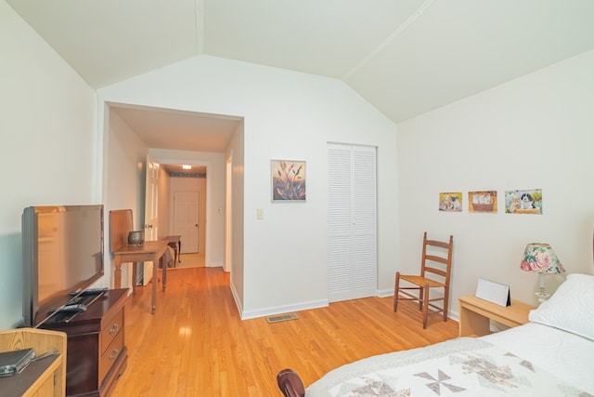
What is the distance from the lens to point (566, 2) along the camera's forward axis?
5.37 feet

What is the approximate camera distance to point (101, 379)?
155 centimetres

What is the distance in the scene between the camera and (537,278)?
2082 mm

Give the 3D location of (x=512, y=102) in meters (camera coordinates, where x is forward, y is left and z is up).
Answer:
(2.25, -1.91, 0.85)

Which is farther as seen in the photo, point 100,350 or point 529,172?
point 529,172

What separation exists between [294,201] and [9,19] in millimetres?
2413

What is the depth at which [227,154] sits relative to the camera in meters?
4.36

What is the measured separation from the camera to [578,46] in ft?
5.96

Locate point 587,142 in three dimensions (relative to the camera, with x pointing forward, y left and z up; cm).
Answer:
(181, -207, 40)

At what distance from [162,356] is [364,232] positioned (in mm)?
2540

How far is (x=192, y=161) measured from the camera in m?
4.92

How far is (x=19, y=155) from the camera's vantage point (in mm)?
1413

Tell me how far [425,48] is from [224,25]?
1.84 m

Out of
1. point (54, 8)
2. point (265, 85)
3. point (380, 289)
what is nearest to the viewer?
point (54, 8)

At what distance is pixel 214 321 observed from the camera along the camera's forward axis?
2.71m

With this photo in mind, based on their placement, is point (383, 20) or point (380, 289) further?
point (380, 289)

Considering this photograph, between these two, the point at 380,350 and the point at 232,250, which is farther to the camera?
the point at 232,250

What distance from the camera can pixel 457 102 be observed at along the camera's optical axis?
272 cm

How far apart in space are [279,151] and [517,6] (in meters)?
2.23

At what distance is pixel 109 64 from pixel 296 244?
2436 mm

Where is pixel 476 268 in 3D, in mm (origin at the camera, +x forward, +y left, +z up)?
(2557, -1806, -700)

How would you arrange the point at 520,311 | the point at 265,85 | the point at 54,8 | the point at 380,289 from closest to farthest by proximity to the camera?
the point at 54,8 → the point at 520,311 → the point at 265,85 → the point at 380,289

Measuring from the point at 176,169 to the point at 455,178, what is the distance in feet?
20.1
